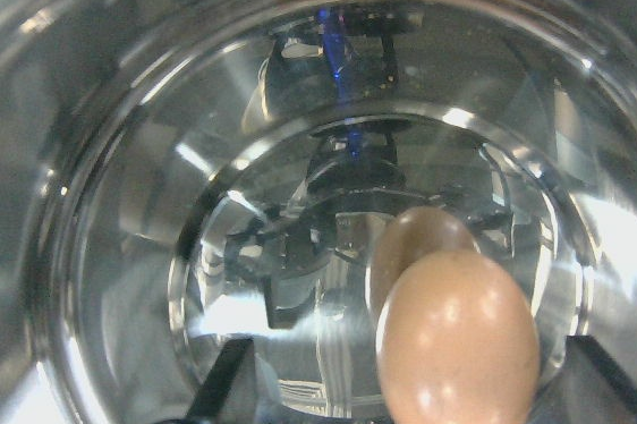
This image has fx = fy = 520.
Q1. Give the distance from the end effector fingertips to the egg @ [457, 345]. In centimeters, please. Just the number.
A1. 5.1

